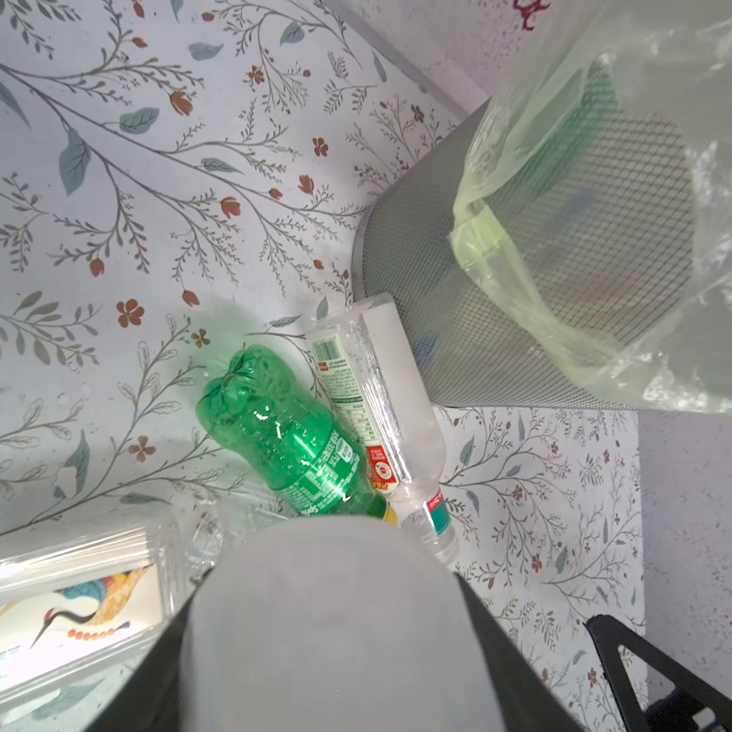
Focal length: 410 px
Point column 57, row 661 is 61 millimetres above the table.
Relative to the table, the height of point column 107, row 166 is 0 millimetres.
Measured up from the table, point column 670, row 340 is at 217 millimetres.
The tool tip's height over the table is 196 millimetres.
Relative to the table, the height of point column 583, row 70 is 223 millimetres.
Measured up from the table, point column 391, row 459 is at 55 millimetres.
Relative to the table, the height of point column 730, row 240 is 245 millimetres.
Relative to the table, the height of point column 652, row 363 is 208 millimetres.
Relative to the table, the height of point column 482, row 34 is 47 millimetres.
